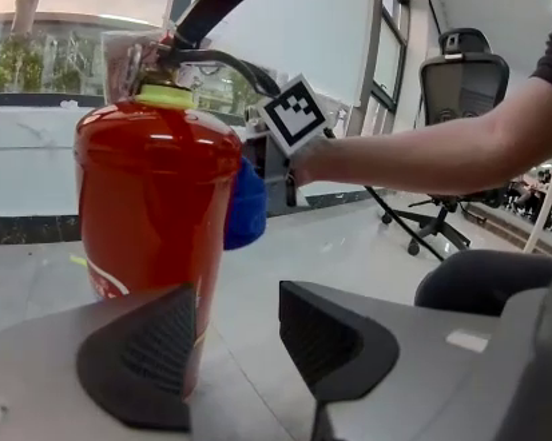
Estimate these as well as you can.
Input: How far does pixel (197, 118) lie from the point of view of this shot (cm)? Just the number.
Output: 11.0
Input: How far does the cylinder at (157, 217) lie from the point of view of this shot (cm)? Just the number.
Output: 10.9
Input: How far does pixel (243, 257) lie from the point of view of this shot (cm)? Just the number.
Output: 66.1
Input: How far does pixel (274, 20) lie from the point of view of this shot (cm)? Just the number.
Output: 81.3
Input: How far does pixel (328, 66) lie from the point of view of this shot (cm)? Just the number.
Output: 126.5
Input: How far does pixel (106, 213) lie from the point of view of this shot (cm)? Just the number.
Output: 10.0
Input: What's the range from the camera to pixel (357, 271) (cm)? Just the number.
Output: 76.3
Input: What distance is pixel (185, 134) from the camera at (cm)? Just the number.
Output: 9.8
